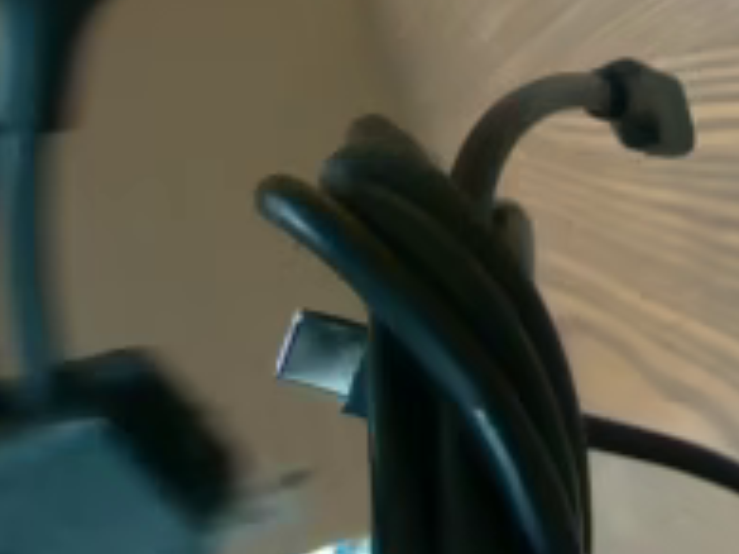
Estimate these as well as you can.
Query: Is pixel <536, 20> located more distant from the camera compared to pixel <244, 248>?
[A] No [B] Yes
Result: [A] No
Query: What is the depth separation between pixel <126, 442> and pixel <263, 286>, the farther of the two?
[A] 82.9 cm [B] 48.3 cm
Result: [A] 82.9 cm
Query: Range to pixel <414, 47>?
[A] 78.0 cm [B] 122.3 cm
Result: [A] 78.0 cm
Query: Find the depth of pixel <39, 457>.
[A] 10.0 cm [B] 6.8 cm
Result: [A] 10.0 cm
